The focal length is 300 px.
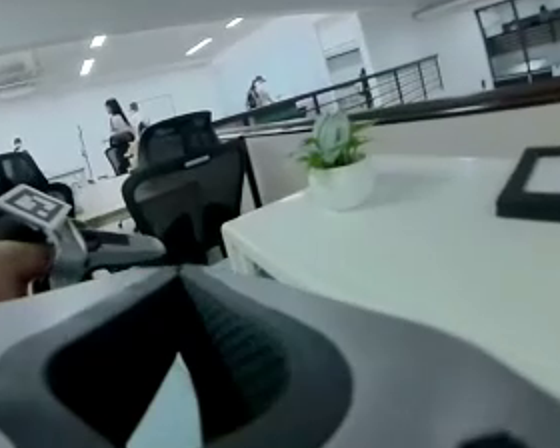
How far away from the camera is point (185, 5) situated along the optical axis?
234.8cm

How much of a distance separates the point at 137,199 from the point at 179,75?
181.66 inches

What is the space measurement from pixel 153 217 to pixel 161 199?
0.228 feet

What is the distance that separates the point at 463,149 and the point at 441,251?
61.1 cm

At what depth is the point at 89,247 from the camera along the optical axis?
266mm

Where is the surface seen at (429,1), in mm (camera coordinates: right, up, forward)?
(3326, 4057, 5007)

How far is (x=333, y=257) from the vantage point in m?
0.242

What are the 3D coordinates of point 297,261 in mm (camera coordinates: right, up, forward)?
(13, -28, 249)

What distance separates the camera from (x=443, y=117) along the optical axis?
0.701 meters

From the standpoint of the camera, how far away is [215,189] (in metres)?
1.158

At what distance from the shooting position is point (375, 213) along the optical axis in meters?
0.285

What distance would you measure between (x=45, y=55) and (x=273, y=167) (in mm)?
4615

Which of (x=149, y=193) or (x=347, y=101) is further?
(x=347, y=101)

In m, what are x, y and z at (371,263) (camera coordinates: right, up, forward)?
(0.062, -0.028, 0.223)

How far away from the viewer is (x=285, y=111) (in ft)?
11.769

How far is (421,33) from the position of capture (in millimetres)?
5383

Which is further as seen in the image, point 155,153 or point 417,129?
point 155,153

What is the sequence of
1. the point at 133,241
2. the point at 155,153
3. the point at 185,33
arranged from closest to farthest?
the point at 133,241 → the point at 155,153 → the point at 185,33

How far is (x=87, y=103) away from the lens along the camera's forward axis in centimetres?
388.0

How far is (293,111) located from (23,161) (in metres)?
3.287

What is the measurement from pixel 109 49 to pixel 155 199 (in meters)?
4.388

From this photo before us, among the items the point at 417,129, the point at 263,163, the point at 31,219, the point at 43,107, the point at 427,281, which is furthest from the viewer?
the point at 43,107

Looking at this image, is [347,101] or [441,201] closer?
[441,201]
